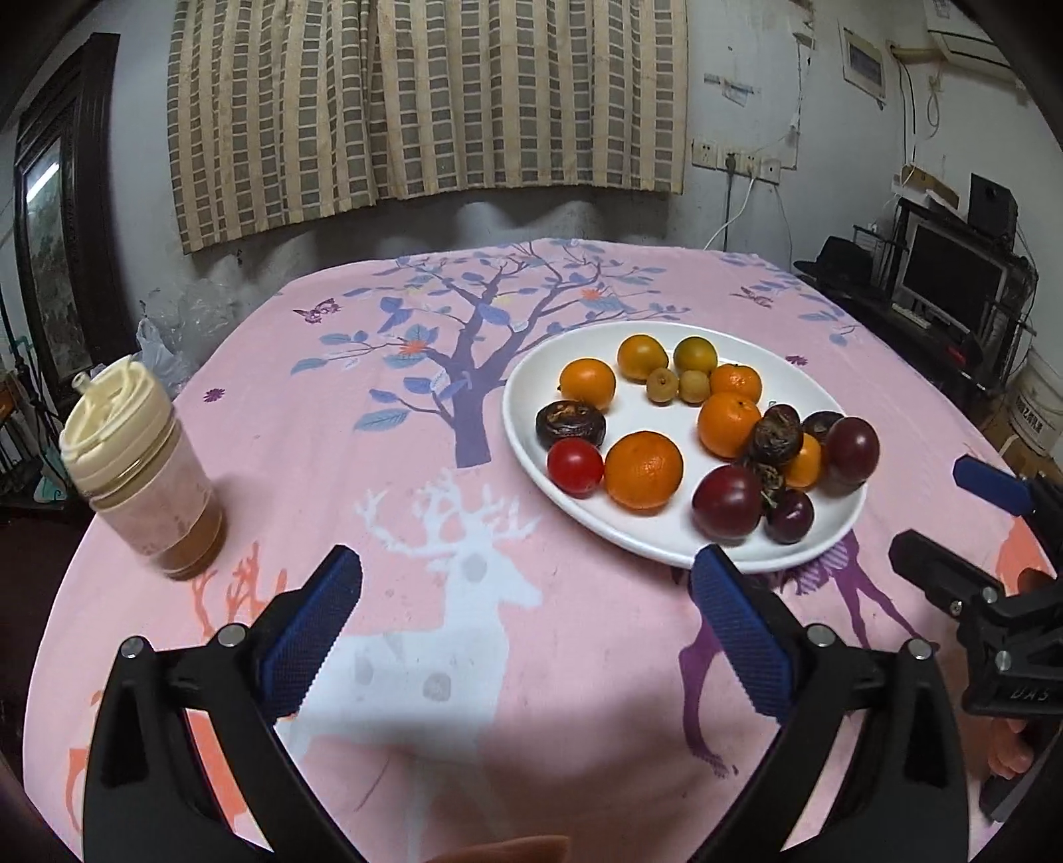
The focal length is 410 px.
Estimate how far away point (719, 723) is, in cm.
13.0
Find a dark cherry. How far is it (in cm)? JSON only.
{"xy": [729, 496], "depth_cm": 18.4}
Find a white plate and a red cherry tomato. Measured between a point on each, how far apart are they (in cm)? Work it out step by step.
White plate: at (677, 528), depth ≈ 20.9 cm
Red cherry tomato: at (573, 463), depth ≈ 21.5 cm
Difference in the image plane ≈ 6.8 cm
Depth difference = 21.5 - 20.9 = 0.6 cm
Total distance = √(difference in the image plane² + depth difference²) = √(6.8² + 0.6²) = 6.8 cm
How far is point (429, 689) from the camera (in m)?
0.150
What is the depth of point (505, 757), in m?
0.127
